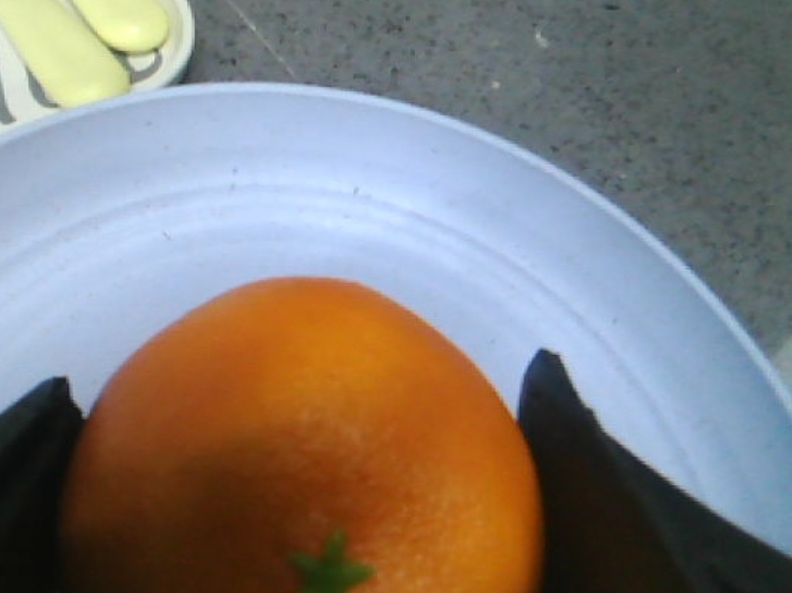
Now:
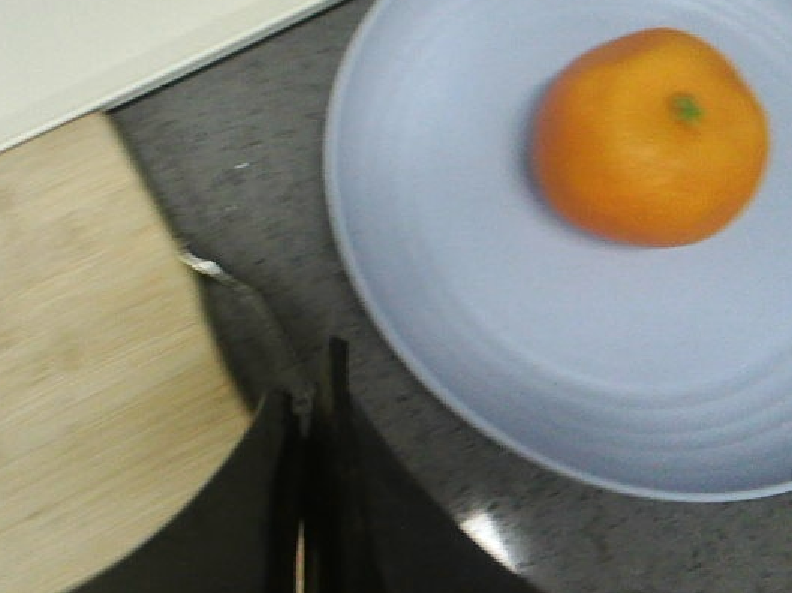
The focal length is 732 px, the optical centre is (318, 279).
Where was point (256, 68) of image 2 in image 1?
out of view
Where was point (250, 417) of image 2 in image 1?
out of view
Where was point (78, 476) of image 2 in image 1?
out of view
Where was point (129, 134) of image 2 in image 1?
out of view
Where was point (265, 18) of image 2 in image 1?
out of view
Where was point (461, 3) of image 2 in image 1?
out of view
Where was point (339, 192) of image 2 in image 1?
out of view
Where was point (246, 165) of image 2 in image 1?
out of view
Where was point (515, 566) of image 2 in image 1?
out of view
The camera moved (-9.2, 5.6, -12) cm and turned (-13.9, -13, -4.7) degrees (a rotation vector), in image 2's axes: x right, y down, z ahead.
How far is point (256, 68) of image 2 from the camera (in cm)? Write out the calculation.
Same point in image 1: out of view, so can't triangulate
Depth by eye: about 30.5 cm
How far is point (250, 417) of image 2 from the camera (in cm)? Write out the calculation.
Same point in image 1: out of view, so can't triangulate
Depth by eye: about 25.8 cm
